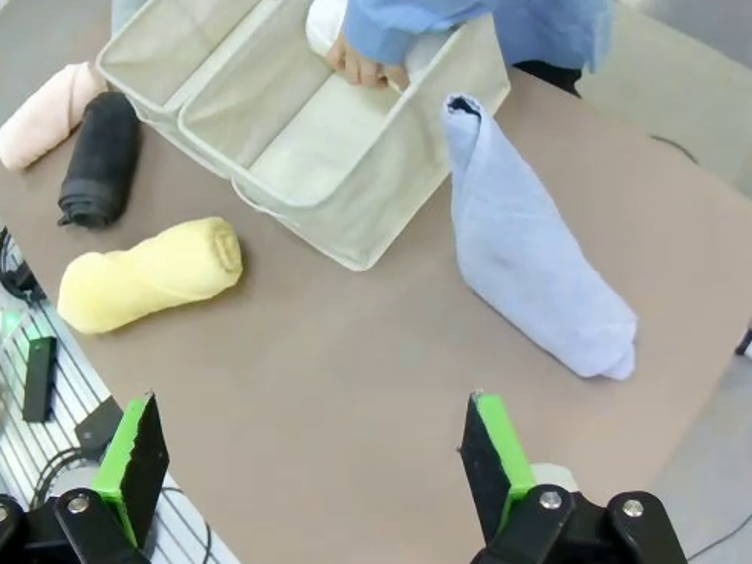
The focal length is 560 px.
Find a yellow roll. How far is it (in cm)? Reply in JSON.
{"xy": [187, 265], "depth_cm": 56.6}
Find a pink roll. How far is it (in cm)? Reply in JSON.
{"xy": [51, 112], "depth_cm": 81.8}
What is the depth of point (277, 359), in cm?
56.2
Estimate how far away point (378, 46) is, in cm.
49.9
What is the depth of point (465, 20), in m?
0.456
